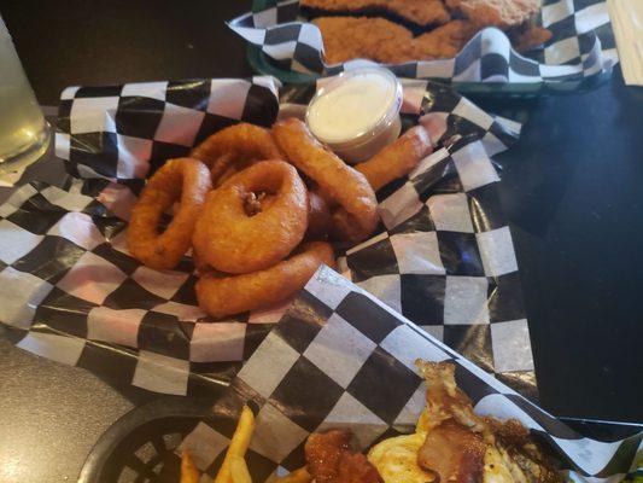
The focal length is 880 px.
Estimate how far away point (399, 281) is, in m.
0.516
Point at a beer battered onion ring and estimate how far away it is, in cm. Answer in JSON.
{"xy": [262, 283], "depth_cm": 50.8}
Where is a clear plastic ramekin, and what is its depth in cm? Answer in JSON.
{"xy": [357, 112], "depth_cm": 60.7}
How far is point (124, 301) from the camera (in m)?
0.527
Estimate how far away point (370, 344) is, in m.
0.451
